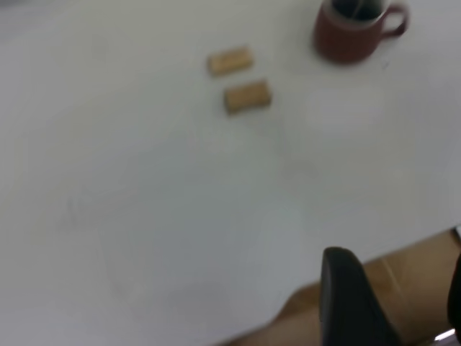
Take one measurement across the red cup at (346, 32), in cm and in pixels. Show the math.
True size ≈ 13.4 cm
Opposite edges: (313, 32), (404, 32)
Size in the image = 404 − 313 = 91 px
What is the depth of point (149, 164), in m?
0.578
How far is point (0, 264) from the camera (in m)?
0.538
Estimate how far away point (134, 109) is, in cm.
60.6
